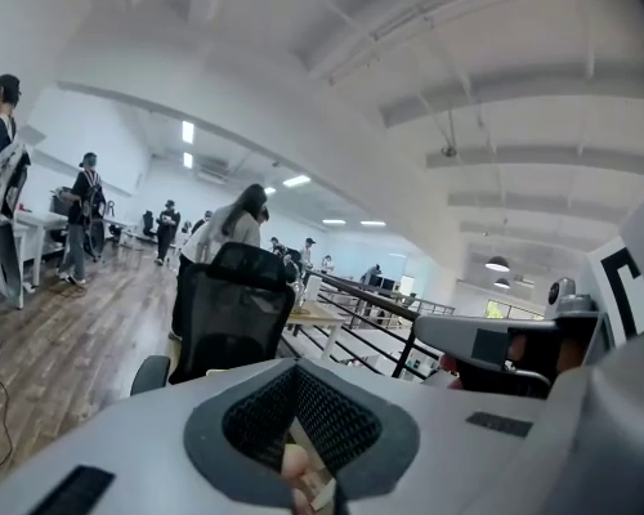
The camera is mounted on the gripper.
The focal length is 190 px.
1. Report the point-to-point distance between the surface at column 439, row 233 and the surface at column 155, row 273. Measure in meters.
6.49 m
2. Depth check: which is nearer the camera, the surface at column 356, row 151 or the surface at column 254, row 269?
the surface at column 254, row 269
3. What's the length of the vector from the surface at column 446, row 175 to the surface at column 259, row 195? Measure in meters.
4.17 m
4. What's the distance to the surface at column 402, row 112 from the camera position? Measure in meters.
2.42 m
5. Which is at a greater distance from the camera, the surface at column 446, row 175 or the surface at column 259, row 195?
the surface at column 446, row 175
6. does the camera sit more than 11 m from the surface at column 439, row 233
no
